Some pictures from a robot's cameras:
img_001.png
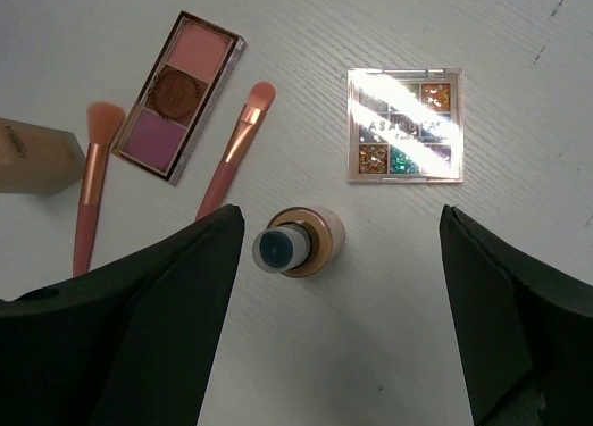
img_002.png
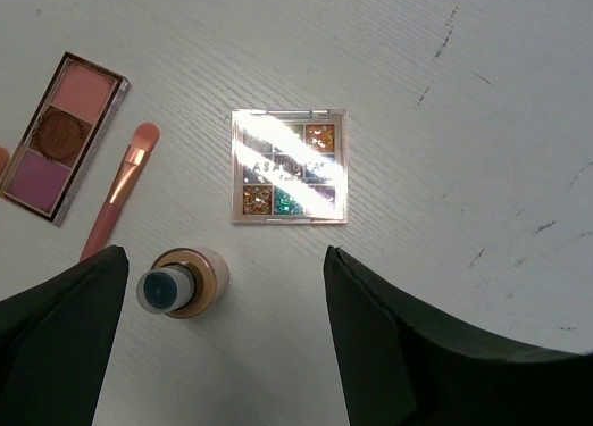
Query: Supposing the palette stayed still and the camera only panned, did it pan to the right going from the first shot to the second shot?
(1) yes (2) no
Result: (1)
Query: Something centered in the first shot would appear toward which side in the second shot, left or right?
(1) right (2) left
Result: (2)
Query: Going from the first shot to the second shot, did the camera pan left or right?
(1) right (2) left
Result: (1)
